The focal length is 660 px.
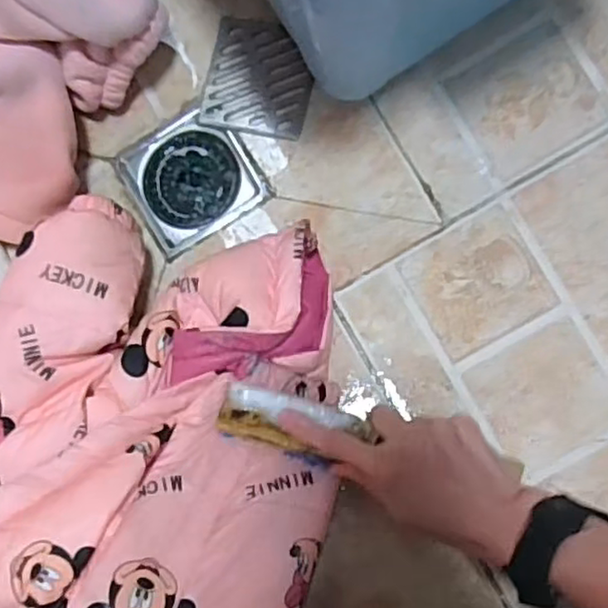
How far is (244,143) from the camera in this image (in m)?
0.581

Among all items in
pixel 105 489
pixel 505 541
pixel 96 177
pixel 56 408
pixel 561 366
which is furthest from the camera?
pixel 96 177

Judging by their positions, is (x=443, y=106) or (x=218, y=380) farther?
(x=443, y=106)

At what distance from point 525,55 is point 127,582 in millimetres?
492

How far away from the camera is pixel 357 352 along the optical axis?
52.7cm

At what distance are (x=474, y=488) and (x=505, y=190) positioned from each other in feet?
0.828

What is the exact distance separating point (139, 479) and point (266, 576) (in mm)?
108

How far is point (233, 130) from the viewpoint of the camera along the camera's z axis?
58.5 cm

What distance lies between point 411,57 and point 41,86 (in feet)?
0.906

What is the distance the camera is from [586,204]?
0.546 m

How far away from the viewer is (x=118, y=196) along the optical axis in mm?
580

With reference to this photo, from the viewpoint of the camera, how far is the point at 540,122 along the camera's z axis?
0.563 metres

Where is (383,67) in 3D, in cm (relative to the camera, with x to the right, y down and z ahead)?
(5.5, -16.5, 53.4)

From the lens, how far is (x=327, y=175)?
1.853 feet

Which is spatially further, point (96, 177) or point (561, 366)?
point (96, 177)

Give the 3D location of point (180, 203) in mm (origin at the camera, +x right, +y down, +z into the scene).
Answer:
(-107, -79, 578)

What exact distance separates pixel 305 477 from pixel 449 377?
0.466ft

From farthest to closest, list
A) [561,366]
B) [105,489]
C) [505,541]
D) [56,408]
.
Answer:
[561,366]
[56,408]
[105,489]
[505,541]

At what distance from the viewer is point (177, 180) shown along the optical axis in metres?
0.583

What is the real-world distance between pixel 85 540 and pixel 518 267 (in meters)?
0.377

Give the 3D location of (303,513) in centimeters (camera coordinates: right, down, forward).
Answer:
(-0.1, 14.8, 43.8)

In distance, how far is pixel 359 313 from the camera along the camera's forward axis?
1.750ft

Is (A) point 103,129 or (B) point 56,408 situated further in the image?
(A) point 103,129
